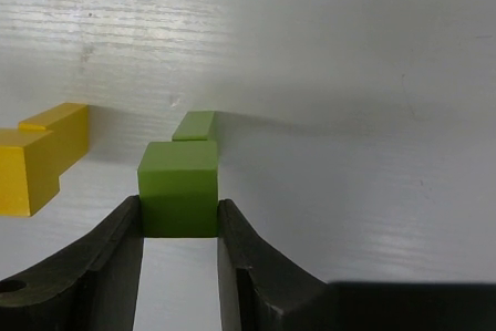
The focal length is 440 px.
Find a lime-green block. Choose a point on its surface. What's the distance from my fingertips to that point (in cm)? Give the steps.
Where the fingertips would meet: at (179, 208), depth ≈ 14.9 cm
Lime-green block: at (178, 186), depth ≈ 13.7 cm
Forward = object depth − fingertip depth = 13.7 − 14.9 = -1.2 cm
Right of the fingertips ≈ 0.0 cm
Down from the fingertips ≈ -0.9 cm
Distance = √(forward² + right² + down²) = √((-1.2)² + 0.0² + (-0.9)²) = 1.5 cm
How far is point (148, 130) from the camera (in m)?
0.211
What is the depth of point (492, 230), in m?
0.206
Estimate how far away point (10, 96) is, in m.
0.214
